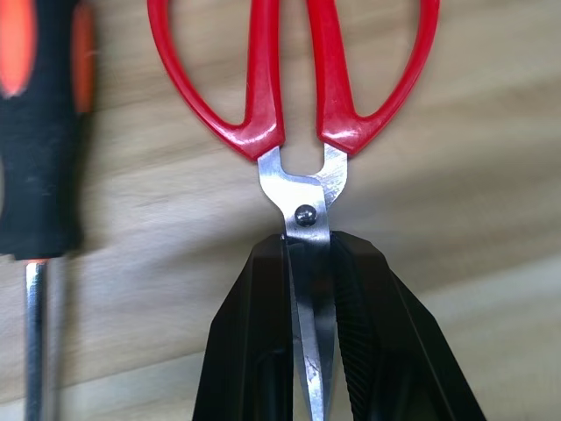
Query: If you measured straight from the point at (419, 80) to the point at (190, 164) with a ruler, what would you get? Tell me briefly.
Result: roughly 7.8 cm
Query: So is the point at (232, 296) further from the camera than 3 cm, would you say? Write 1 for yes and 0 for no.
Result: 1
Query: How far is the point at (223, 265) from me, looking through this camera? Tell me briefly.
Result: Around 10.6 cm.
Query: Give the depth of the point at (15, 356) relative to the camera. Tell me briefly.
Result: The camera is 10.3 cm from the point at (15, 356).
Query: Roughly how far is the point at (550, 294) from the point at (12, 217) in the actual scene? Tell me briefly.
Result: The distance is about 16.4 cm.
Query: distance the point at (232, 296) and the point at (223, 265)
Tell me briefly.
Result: approx 3.4 cm
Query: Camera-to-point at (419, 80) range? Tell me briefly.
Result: It's 11.1 cm away.
